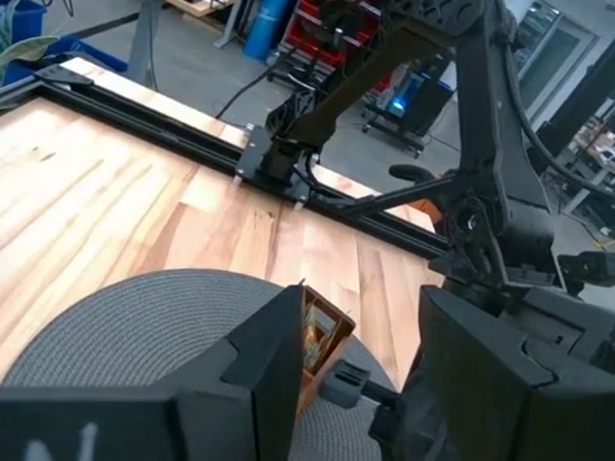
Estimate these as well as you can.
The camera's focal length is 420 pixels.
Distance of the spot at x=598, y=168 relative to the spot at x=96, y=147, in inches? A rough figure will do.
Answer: 209
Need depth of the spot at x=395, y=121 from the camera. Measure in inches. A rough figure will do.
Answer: 158
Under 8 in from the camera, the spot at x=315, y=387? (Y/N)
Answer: N
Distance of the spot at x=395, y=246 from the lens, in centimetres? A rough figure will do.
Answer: 75
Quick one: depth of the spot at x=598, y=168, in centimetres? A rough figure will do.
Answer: 451
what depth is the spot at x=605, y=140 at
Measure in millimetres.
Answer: 4514
